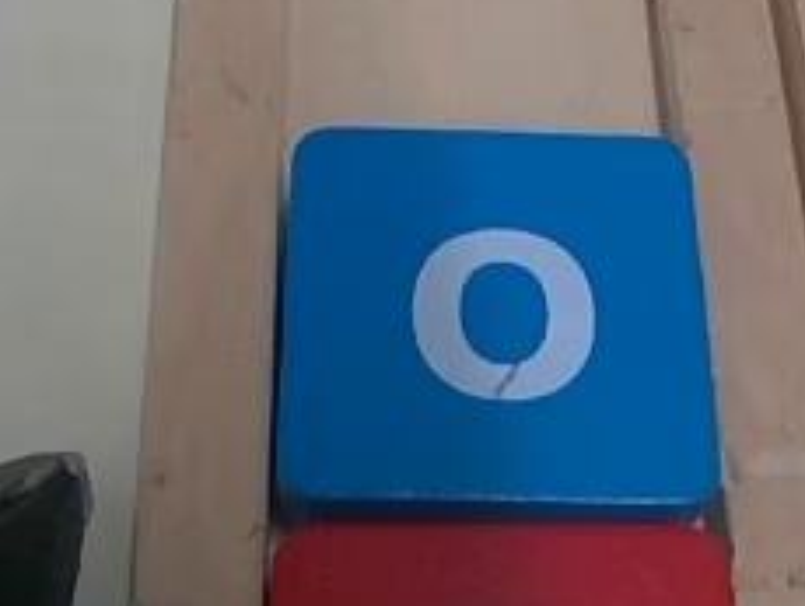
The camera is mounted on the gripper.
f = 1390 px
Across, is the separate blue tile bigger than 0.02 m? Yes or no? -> Yes.
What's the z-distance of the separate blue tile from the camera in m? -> It's about 0.101 m away.
